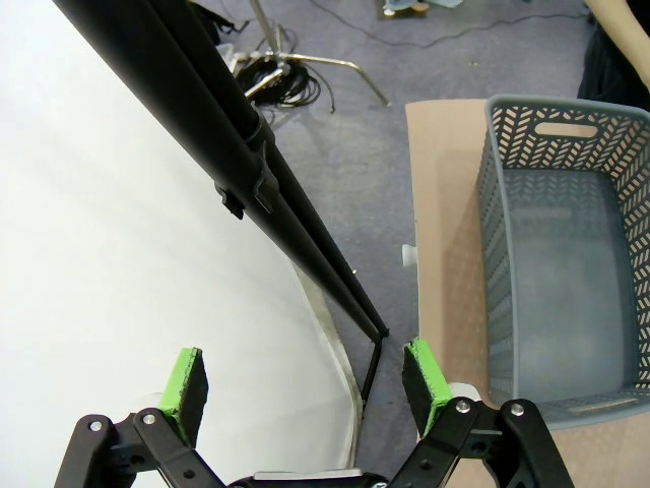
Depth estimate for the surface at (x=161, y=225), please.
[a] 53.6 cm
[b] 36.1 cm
a
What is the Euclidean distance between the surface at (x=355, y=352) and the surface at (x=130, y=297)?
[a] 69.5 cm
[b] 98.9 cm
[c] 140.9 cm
b
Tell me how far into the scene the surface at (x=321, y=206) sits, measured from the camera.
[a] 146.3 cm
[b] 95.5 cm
a
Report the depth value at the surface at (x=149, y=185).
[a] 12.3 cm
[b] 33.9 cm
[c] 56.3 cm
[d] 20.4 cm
c
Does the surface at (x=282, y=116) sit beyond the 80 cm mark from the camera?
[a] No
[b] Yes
b
